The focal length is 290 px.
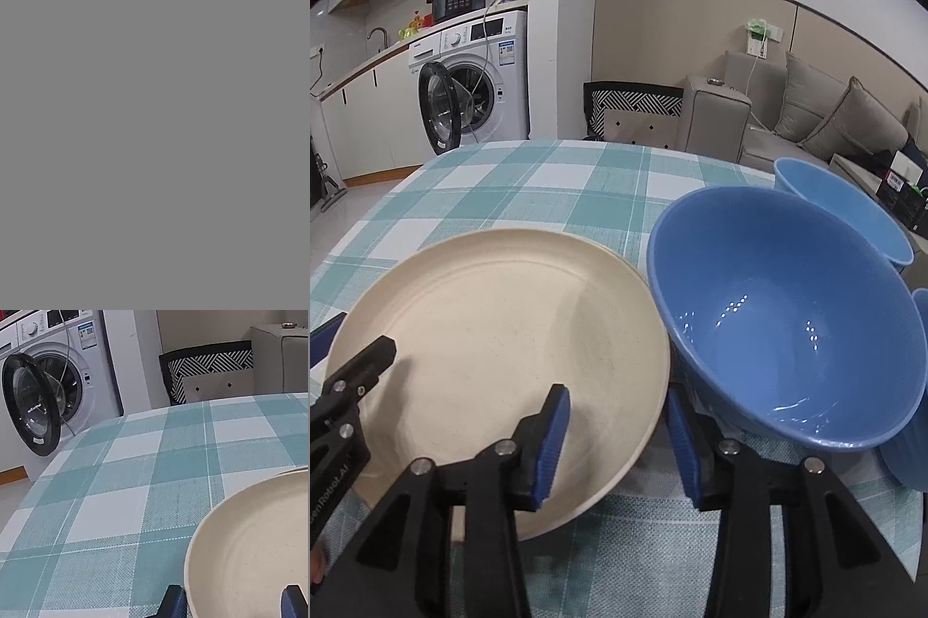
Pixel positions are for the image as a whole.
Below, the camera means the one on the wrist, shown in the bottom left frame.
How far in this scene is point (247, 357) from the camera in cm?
158.5

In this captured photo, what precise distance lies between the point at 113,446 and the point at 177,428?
0.098m

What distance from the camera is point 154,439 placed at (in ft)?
1.343

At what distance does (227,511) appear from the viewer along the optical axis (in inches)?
7.03

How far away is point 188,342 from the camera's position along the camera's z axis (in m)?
1.629

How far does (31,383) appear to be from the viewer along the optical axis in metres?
1.211

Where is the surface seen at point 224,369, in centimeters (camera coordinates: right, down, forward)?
(39.1, -58.3, 165.2)

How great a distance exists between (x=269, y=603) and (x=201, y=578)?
0.040 metres

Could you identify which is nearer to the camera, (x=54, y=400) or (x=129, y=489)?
(x=129, y=489)

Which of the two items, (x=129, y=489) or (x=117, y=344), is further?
(x=117, y=344)

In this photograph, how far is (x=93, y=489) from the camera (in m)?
0.329

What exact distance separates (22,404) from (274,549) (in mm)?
1386

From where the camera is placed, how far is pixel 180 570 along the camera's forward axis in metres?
0.191

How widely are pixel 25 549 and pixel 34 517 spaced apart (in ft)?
0.173

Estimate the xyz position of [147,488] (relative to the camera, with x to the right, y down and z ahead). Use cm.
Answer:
(-0.6, 2.4, 29.9)

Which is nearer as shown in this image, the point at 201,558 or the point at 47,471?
the point at 201,558

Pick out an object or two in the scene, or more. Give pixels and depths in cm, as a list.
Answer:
- washing machine (55,372): 121.9 cm
- teal checked cloth (173,461): 33.7 cm

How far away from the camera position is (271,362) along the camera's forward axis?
1.037 metres
